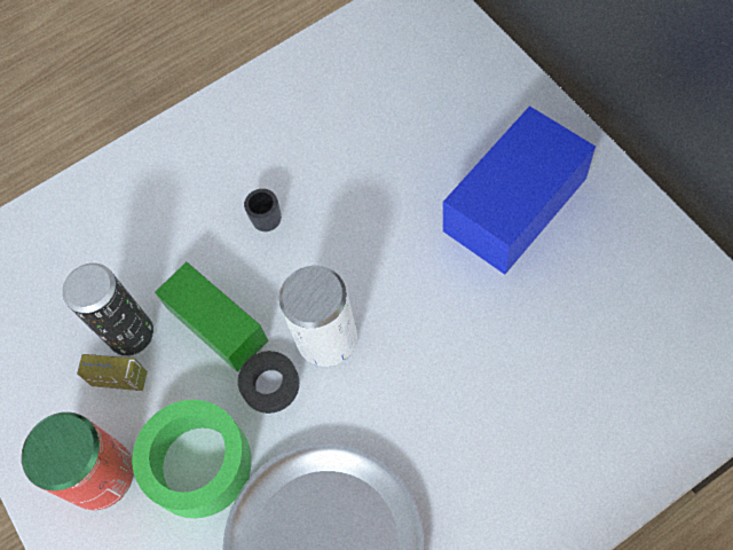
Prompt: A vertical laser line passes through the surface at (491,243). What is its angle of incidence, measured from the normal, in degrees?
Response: 89 degrees

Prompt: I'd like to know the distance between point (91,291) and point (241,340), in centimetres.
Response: 15.8 cm

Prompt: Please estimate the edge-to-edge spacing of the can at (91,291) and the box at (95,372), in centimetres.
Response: 1.4 cm

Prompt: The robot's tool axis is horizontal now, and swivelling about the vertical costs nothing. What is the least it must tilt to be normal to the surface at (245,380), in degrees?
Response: 89 degrees

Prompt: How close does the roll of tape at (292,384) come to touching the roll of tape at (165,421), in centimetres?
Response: 2.3 cm

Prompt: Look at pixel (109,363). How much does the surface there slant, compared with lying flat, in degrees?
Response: 0 degrees

